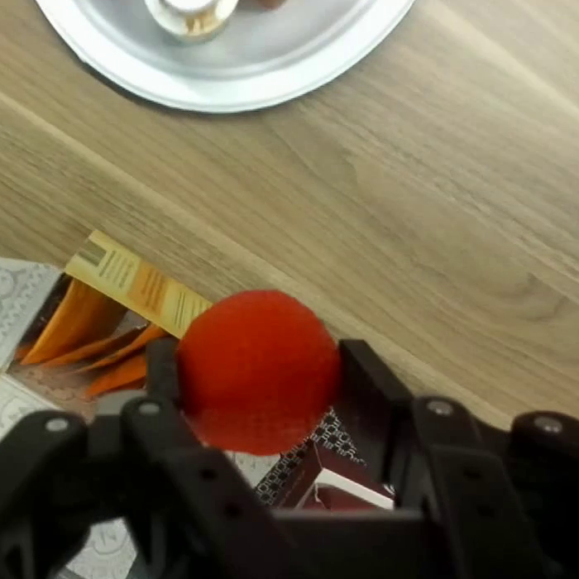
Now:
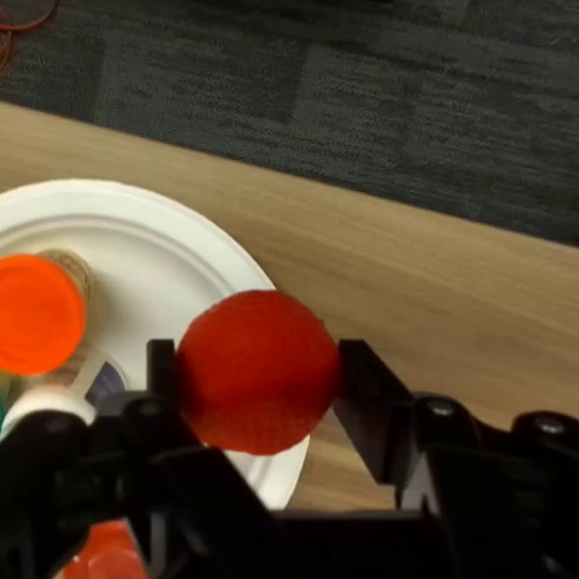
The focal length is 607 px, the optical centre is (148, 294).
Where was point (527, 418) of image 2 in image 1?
on the gripper
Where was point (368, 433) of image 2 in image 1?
on the gripper
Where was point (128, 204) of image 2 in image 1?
out of view
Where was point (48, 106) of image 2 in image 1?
out of view
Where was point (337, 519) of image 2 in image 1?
on the gripper
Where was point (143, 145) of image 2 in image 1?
out of view
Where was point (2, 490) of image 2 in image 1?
on the gripper
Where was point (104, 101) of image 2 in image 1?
out of view
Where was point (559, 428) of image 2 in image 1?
on the gripper
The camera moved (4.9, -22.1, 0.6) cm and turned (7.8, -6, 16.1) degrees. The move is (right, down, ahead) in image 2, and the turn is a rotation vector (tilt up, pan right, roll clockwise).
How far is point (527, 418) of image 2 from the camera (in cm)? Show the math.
In image 1: it moves with the camera, so can't triangulate
Depth by eye ≈ 12.2 cm
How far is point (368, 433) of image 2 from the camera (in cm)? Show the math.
In image 1: it moves with the camera, so can't triangulate
Depth by eye ≈ 14.4 cm
